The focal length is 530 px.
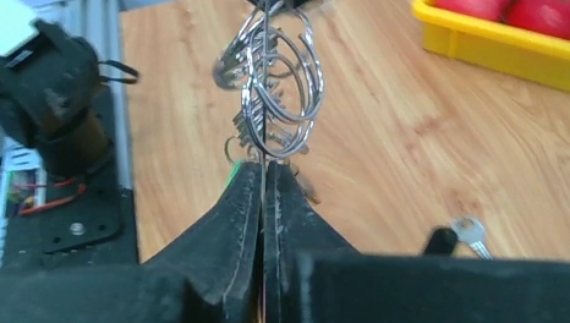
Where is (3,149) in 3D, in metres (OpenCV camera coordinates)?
(-0.294, -0.012, 0.533)

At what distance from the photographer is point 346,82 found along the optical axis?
0.550 meters

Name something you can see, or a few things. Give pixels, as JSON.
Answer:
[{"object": "rings", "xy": [278, 77]}]

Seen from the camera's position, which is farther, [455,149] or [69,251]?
[455,149]

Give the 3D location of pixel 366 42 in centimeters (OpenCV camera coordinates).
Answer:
(9.1, -13.5, 58.5)

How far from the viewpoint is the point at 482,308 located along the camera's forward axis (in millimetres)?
34

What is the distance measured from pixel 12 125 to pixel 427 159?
1.157 ft

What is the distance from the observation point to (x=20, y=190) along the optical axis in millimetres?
501

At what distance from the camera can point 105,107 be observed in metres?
0.553

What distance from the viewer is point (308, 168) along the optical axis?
0.486m

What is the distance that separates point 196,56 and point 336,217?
270 mm

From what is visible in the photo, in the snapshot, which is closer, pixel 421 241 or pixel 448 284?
pixel 448 284

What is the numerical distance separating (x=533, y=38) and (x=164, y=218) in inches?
14.48

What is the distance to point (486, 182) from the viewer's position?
0.457m

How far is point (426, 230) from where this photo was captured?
43.4 centimetres

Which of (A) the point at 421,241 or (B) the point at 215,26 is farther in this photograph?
(B) the point at 215,26

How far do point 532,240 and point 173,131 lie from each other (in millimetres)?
338

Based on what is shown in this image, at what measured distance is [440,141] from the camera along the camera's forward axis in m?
0.489
